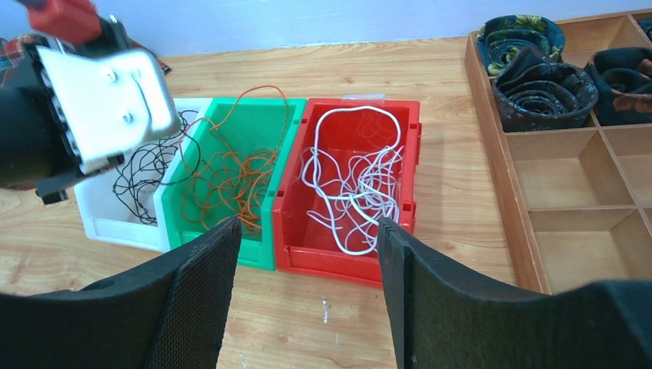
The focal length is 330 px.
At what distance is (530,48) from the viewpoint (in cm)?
33.9

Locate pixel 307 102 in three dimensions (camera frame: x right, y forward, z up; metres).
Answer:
(-0.017, 0.364, 0.088)

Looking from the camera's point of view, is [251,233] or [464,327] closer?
[464,327]

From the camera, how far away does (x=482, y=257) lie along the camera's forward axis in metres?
0.315

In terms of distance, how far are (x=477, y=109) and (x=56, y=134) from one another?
408mm

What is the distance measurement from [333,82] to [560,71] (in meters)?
0.278

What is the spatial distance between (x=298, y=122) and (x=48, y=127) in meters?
0.213

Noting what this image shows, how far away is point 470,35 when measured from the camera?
411 mm

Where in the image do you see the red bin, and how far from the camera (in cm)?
[361,104], 34.6 cm

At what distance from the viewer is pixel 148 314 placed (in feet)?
0.229

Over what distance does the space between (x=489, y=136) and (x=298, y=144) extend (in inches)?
8.06

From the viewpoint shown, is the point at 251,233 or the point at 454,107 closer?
the point at 251,233

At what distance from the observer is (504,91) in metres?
0.356

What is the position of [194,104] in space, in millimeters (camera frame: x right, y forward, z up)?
(-158, 405, 95)

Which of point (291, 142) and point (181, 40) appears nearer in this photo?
point (291, 142)

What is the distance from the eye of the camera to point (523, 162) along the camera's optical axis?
0.354m

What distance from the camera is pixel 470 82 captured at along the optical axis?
0.430m

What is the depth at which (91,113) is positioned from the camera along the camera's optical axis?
0.491ft
